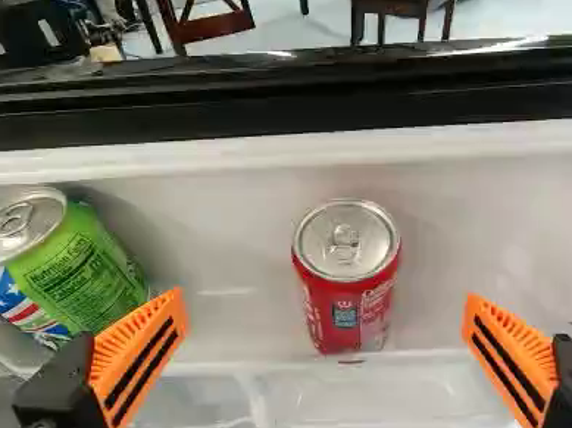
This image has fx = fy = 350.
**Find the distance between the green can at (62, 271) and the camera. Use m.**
Looking through the camera, the green can at (62, 271) is about 0.185 m away.

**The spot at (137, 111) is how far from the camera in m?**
The spot at (137, 111) sits 0.173 m from the camera.

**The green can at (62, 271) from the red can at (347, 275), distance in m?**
From the green can at (62, 271) to the red can at (347, 275) it is 0.139 m.

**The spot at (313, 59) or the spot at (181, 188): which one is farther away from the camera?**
Between the spot at (181, 188) and the spot at (313, 59), the one that lies farther from the camera is the spot at (181, 188).

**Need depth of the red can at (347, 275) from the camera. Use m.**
Along the camera's viewing axis, the red can at (347, 275) is 0.162 m out.

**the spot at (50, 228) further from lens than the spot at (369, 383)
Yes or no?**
No.

